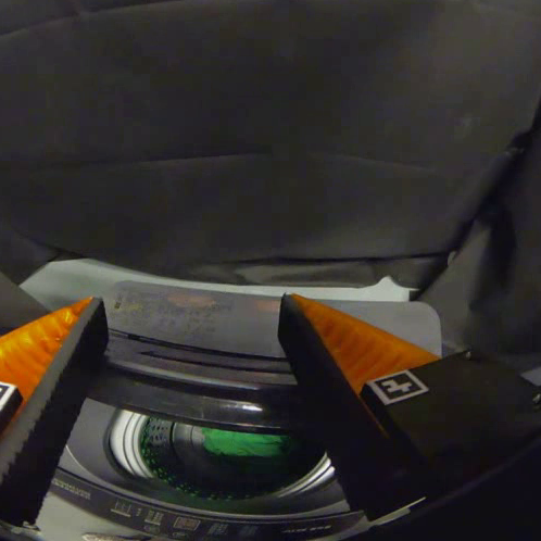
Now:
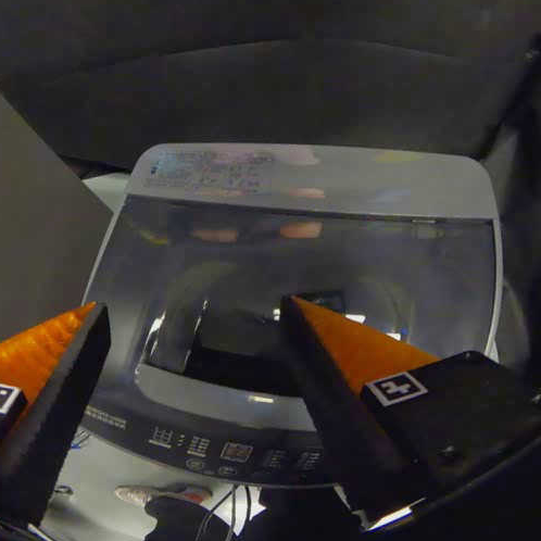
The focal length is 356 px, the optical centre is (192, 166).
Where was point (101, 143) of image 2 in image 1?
[74, 236]
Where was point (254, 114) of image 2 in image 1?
[226, 220]
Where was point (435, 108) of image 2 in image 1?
[408, 211]
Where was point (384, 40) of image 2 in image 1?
[359, 152]
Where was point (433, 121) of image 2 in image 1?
[406, 223]
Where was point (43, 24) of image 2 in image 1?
[23, 117]
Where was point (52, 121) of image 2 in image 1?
[27, 208]
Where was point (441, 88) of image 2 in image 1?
[415, 193]
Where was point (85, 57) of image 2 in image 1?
[61, 154]
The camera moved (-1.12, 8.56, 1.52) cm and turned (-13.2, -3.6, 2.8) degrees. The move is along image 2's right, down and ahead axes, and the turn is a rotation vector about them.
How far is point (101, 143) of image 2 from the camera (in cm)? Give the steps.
Match in image 1: (74, 236)
Lens distortion: too large to triangulate
Depth ≈ 100.7 cm
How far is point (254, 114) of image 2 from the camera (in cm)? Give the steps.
Match in image 1: (226, 220)
Lens distortion: too large to triangulate
Depth ≈ 80.4 cm
